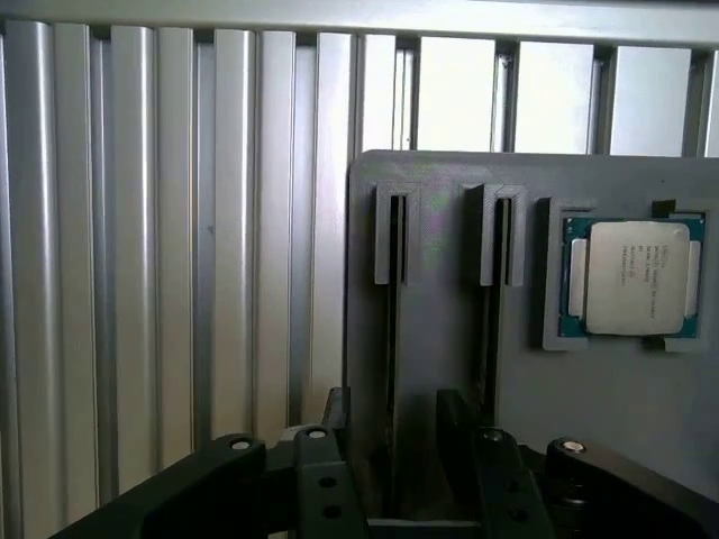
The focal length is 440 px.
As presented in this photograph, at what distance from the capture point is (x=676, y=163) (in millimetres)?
172

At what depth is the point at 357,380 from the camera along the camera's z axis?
7.06 inches

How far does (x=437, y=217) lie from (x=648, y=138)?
0.093 meters

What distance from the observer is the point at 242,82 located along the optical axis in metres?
0.174

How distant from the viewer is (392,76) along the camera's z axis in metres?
0.175

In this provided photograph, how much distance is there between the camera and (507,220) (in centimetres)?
15.0

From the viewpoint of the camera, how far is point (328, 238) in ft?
0.586

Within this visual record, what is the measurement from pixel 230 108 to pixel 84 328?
4.26 inches

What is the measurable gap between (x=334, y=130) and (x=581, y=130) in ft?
0.327

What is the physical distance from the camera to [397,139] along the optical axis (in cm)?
17.7

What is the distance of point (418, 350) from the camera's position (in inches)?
6.91

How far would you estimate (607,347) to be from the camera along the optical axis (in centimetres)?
17.6

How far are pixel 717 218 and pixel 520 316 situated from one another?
8.0 cm

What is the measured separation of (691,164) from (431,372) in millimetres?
131

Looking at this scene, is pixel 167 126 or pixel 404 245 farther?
pixel 167 126

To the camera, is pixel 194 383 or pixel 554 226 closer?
pixel 554 226

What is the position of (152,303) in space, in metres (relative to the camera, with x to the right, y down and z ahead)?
(-0.085, 0.012, 0.181)

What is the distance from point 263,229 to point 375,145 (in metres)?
0.056

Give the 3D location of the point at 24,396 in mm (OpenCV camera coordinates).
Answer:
(-139, 51, 182)

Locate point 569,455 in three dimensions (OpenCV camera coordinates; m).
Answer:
(0.047, 0.040, 0.097)
